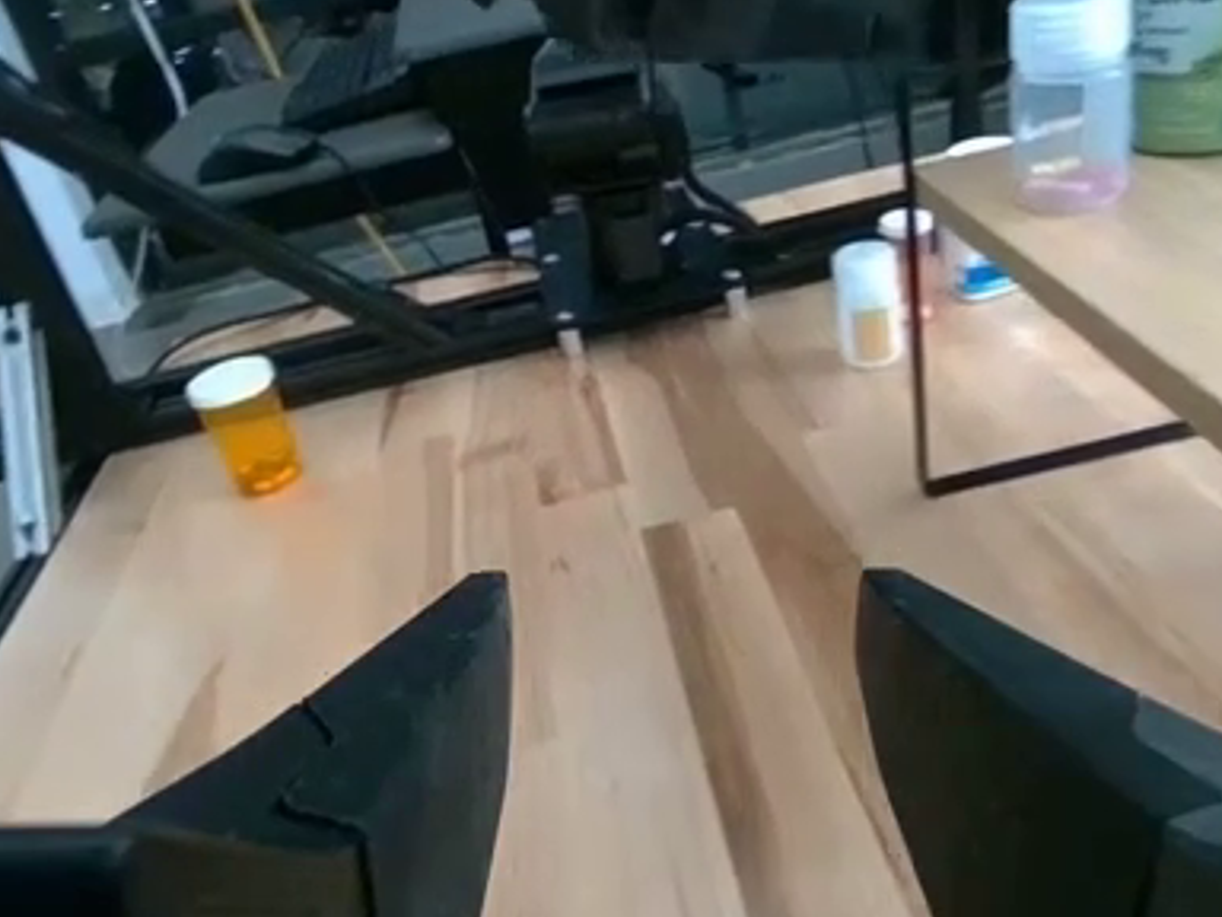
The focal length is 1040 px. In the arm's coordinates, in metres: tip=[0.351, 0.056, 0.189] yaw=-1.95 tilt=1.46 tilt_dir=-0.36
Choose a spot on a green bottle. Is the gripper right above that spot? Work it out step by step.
Green bottle: pixel (1220, 4)
Going straight down, the gripper lands: below the image
Error right in the image ~ 0.176 m
Error up in the image ~ 0.239 m
Image right, in the arm's axes = (cos(yaw), sin(yaw)) = (cos(-1.95), sin(-1.95)) = (-0.370, -0.929)
Image up, in the arm's axes = (-sin(yaw), cos(yaw)) = (0.929, -0.370)
Move = error right * image right + error up * image up = 0.176 * (-0.370, -0.929) + 0.239 * (0.929, -0.370) = (0.157, -0.252) m
Target = tip + move = (0.351, 0.056) + (0.157, -0.252) = (0.508, -0.196) m
Length of the move = sqrt(0.157**2 + (-0.252)**2) = 0.297 m
Lined up (within 0.02 m)? 0.297 >= 0.02, so no
